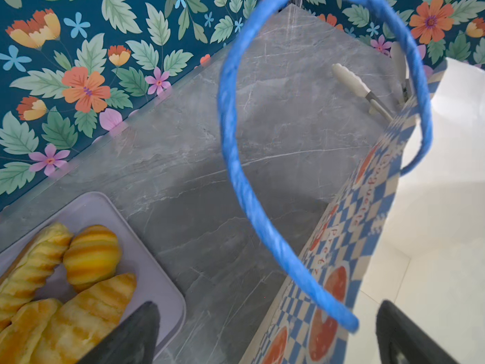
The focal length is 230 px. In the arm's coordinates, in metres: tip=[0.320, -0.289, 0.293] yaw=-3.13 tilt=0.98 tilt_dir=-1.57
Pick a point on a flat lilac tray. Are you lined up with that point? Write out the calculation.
Flat lilac tray: pixel (151, 259)
Going straight down, the gripper lands at: (266, 320)
Error right in the picture ≈ -0.181 m
Error up in the picture ≈ 0.081 m
Picture right, in the arm's axes = (cos(yaw), sin(yaw)) = (cos(-3.13), sin(-3.13)) = (-1.000, -0.012)
Picture up, in the arm's axes = (-sin(yaw), cos(yaw)) = (0.012, -1.000)
Move = error right · picture right + error up · picture up = -0.181 · (-1.000, -0.012) + 0.081 · (0.012, -1.000) = (0.182, -0.079) m
Goal = tip + move = (0.320, -0.289) + (0.182, -0.079) = (0.502, -0.368) m
Length of the move = √(0.182² + (-0.079)²) = 0.198 m
Lined up (within 0.02 m)? 0.198 ≥ 0.02, so no
